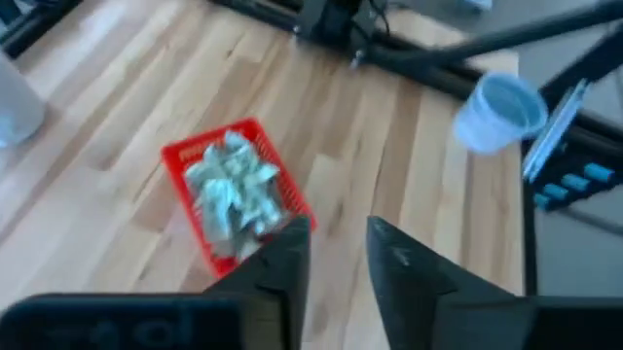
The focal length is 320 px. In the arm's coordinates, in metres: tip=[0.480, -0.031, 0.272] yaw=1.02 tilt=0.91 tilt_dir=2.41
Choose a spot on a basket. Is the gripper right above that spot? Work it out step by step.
Basket: at (183, 183)
Going straight down, the gripper lands at: (268, 322)
Error right in the picture: about -0.103 m
Error up in the picture: about 0.124 m
Picture right, in the arm's axes = (cos(yaw), sin(yaw)) = (cos(1.02), sin(1.02)) = (0.523, 0.852)
Picture up, in the arm's axes = (-sin(yaw), cos(yaw)) = (-0.852, 0.523)
Move = error right * picture right + error up * picture up = -0.103 * (0.523, 0.852) + 0.124 * (-0.852, 0.523) = (-0.160, -0.023) m
Goal = tip + move = (0.480, -0.031) + (-0.160, -0.023) = (0.320, -0.054) m
Length of the move = sqrt((-0.160)^2 + (-0.023)^2) = 0.162 m
Lined up (within 0.02 m)? 0.162 >= 0.02, so no
